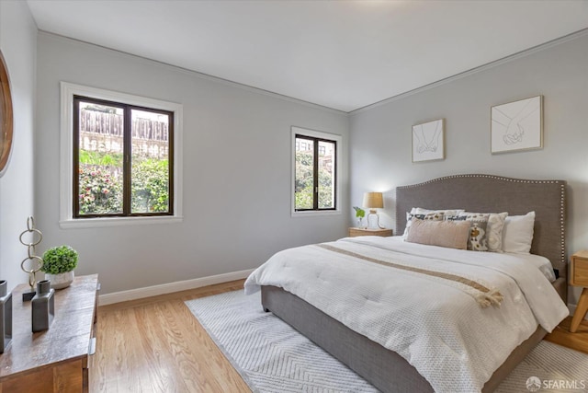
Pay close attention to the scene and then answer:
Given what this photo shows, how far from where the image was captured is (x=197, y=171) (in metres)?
3.43

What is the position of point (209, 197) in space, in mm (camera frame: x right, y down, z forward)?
(-1084, 12, 3518)

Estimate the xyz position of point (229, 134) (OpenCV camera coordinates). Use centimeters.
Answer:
(-86, -82, 368)

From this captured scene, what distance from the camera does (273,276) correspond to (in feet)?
8.02

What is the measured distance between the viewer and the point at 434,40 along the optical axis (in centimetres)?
267

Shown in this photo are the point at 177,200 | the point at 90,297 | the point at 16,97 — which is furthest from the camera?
the point at 177,200

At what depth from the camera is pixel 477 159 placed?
3.30 m

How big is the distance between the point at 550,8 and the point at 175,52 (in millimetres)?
3403

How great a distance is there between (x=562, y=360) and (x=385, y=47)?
2.96 metres

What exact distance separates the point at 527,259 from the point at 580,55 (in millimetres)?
1984

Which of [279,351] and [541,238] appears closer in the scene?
[279,351]

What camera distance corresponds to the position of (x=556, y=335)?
7.45 feet

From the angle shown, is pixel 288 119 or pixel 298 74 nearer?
pixel 298 74

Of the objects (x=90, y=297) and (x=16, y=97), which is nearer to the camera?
(x=90, y=297)

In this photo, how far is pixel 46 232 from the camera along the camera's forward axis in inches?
103

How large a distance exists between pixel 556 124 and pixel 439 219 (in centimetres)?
142

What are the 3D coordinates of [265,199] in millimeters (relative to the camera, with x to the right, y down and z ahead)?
(-423, 40, 4027)

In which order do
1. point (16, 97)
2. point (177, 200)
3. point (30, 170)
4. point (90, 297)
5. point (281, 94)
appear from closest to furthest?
point (90, 297) → point (16, 97) → point (30, 170) → point (177, 200) → point (281, 94)

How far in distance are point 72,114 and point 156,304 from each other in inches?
82.4

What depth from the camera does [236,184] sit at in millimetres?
3744

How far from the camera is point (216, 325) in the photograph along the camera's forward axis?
2.45 metres

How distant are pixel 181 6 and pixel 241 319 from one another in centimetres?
272

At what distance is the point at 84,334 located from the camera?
3.80ft
